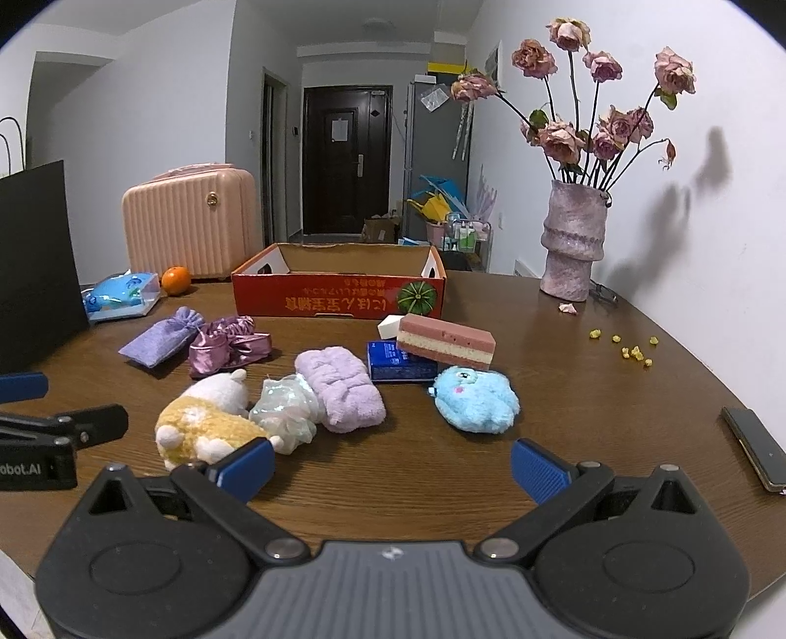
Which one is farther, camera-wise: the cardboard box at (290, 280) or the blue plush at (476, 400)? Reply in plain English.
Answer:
The cardboard box, by depth.
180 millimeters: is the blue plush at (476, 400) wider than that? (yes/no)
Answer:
No.
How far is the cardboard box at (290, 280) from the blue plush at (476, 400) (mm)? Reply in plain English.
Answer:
Close to 339 millimeters.
